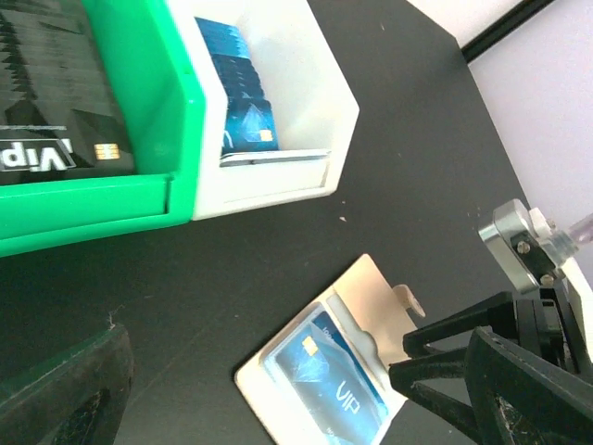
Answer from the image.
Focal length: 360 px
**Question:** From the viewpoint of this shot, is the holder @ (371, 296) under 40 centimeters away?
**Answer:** yes

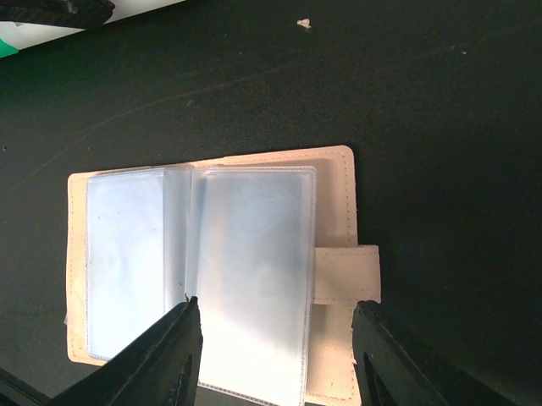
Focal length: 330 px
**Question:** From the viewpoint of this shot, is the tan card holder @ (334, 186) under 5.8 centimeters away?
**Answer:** no

